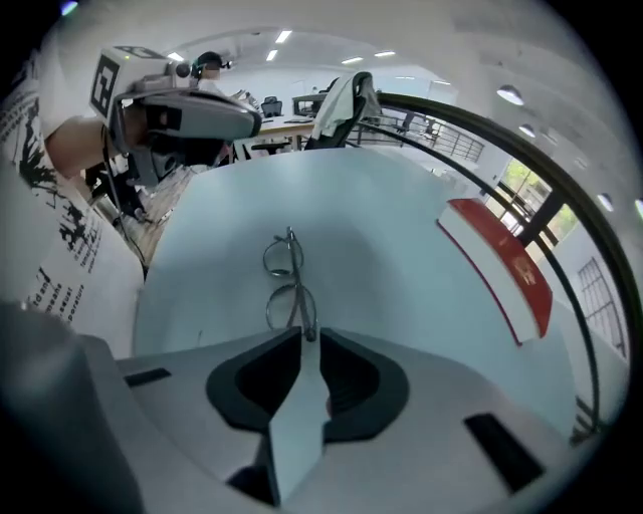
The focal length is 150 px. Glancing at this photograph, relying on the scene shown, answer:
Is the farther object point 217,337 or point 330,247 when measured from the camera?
point 330,247

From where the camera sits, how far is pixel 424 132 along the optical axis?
10.223 ft

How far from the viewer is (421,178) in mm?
387

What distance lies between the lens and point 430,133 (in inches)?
119.82

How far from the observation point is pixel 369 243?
0.221 meters

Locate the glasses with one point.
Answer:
(296, 278)

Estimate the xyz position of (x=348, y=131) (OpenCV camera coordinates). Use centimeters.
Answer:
(16.2, -61.1, 61.1)

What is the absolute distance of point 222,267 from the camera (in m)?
0.192

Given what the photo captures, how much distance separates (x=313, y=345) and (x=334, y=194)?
0.276m

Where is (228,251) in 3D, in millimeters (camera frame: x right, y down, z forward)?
(-129, -6, 209)

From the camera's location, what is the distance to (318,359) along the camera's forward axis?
0.430 ft

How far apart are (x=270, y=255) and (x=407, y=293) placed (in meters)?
0.187

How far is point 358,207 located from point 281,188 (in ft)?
0.565

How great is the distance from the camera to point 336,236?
9.00 inches

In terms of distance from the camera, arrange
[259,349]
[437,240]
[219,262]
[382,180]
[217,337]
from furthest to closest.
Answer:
1. [382,180]
2. [437,240]
3. [219,262]
4. [217,337]
5. [259,349]

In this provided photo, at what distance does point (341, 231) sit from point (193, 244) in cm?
24.9

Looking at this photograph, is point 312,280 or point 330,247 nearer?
point 312,280

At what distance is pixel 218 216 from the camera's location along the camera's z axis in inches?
10.24
